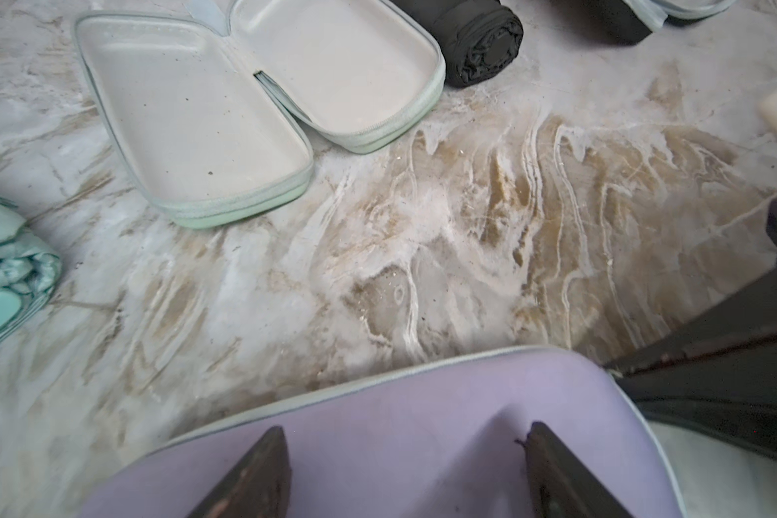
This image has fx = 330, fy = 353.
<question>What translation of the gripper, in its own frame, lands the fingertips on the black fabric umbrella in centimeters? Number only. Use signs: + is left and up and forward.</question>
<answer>(-4.2, 11.1, 18.1)</answer>
